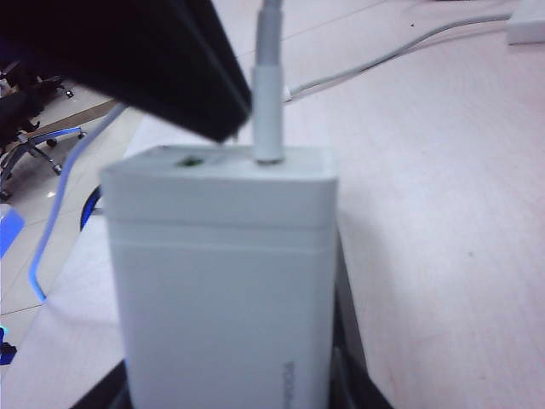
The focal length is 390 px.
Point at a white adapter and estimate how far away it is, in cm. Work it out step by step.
Position in the image: (224, 242)
Edges: (115, 277), (333, 277)
Size in the image = 333 - 115 = 218 px
True size ~ 4.2 cm
Depth = focal length * true size / size in the image = 390 * 4.2 / 218 = 7.5 cm
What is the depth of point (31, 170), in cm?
283.7
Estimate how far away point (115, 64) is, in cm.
7.7
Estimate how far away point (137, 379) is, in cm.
7.5
